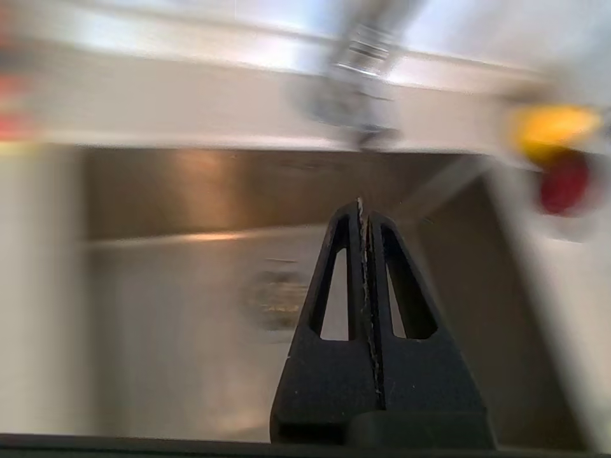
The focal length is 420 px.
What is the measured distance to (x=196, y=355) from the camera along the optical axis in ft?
1.682

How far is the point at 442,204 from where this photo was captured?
2.125 ft

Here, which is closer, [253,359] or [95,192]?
[95,192]

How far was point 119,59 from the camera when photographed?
388 mm

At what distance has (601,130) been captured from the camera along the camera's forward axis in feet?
1.821

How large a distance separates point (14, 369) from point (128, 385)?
21.6 cm

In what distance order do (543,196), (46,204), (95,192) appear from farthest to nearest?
(543,196) → (95,192) → (46,204)

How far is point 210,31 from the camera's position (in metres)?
0.395

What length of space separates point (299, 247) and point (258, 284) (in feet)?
0.299

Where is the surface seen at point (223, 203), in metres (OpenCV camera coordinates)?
(-0.099, -0.031, 0.507)

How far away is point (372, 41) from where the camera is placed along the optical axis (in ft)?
1.266

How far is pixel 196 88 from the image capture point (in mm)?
412

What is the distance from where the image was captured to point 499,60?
54.0cm

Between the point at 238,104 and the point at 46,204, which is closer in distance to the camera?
the point at 46,204

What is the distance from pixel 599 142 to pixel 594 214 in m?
0.100

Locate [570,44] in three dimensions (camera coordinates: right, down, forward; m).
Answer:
(0.356, -0.248, 0.541)

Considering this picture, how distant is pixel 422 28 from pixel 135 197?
1.186 feet

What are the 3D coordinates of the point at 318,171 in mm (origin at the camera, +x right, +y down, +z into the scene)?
(16, -70, 501)

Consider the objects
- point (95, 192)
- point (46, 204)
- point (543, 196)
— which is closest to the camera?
point (46, 204)

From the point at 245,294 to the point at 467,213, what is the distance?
13.61 inches

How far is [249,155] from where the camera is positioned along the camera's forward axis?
1.426 feet

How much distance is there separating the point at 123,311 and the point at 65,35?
29.7cm

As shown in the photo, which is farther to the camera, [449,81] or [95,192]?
[449,81]
